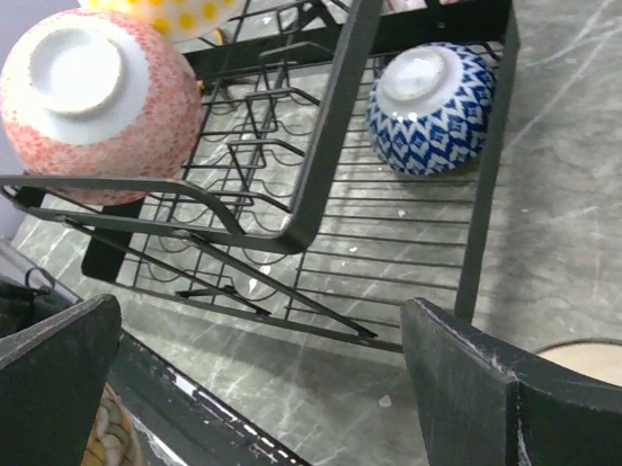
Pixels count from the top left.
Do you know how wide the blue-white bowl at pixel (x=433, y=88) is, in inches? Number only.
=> 3.8
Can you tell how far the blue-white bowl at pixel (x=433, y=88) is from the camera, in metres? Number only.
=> 0.363
